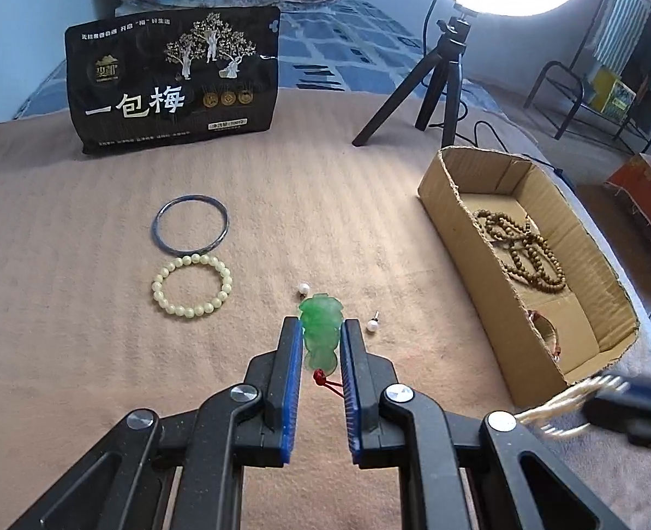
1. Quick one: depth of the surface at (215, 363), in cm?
22.0
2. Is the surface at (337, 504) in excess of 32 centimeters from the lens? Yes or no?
No.
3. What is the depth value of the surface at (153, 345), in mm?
215
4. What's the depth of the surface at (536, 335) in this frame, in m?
0.204
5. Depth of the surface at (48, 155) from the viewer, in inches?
11.4
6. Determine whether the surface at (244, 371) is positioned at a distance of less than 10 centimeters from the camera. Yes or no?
No.
